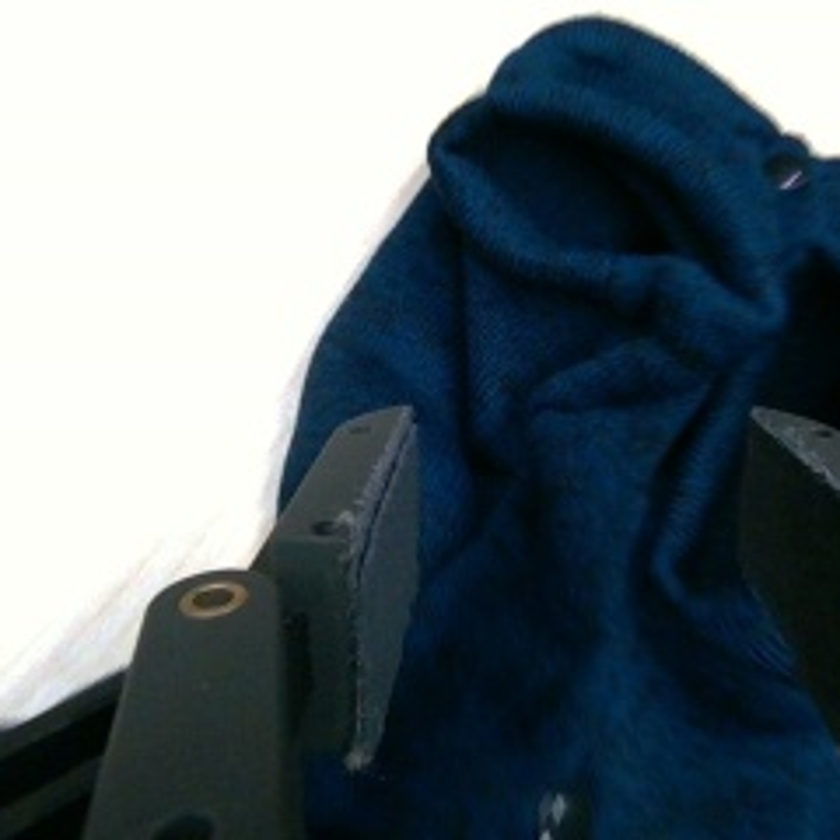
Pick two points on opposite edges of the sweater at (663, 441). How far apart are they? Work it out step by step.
Physical span ≈ 17.1 cm
Edges: (592, 784), (735, 95)
Span in pixels = √((735 - 592)² + (784 - 95)²) = 704 px
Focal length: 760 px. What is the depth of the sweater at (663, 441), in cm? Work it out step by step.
Depth = focal length × physical span / span in pixels = 760 × 17.1 / 704 = 18.5 cm
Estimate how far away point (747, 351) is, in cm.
17.5
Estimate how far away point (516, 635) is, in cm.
17.0
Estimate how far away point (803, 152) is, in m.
0.195
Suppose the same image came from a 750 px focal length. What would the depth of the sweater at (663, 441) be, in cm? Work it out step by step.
Depth = focal length × physical span / span in pixels = 750 × 17.1 / 704 = 18.2 cm
